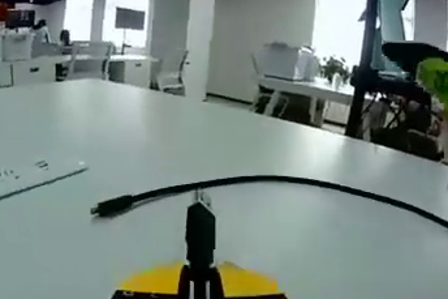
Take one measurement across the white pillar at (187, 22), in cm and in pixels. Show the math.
Physical size ≈ 101.8 cm
Endpoints: (150, 18), (213, 25)
Size in the image = √((213 − 150)² + (25 − 18)²) = 63 px
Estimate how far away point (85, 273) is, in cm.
14.1
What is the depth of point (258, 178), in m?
0.286
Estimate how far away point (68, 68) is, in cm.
222.7
